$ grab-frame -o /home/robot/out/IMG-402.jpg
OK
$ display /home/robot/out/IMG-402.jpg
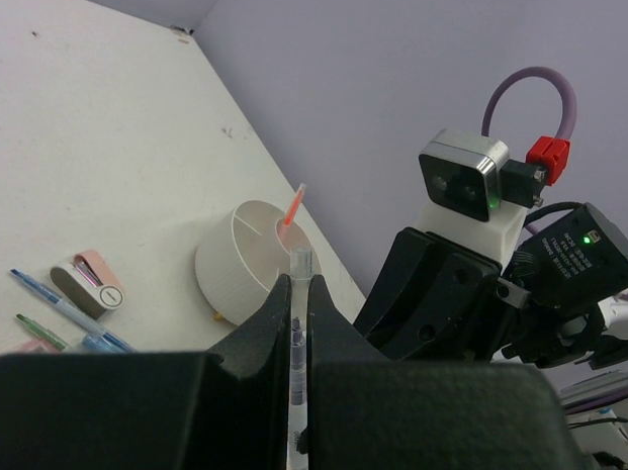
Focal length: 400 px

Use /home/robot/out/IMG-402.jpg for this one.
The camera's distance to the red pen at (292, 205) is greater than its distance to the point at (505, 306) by 275 mm.
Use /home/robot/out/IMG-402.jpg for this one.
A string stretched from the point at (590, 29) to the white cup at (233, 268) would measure 635 mm.
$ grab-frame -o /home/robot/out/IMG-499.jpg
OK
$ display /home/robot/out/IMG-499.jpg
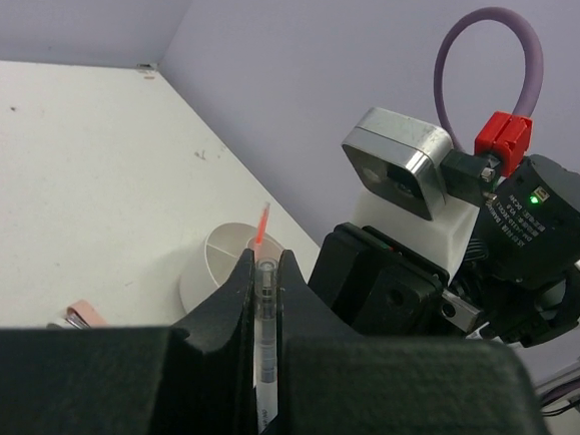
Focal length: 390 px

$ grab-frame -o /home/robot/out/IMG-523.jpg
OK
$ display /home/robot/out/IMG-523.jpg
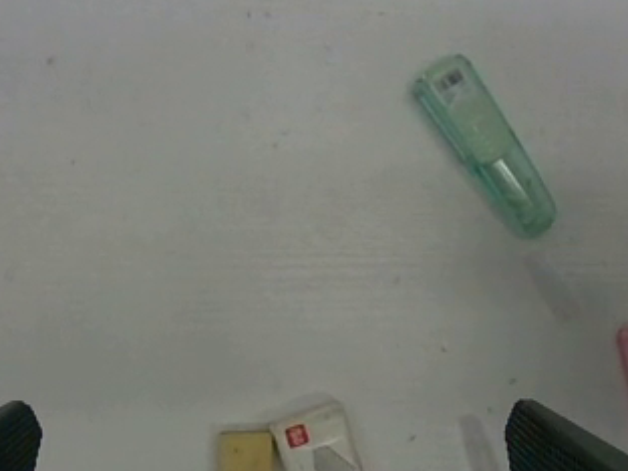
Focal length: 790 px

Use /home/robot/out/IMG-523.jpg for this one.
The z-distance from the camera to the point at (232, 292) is 333 mm.
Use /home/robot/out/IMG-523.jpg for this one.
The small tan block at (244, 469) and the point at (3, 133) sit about 174 mm from each other.
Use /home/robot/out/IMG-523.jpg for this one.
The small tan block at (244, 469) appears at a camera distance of 309 mm.
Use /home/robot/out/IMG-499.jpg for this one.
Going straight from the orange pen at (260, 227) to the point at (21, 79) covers 460 mm.
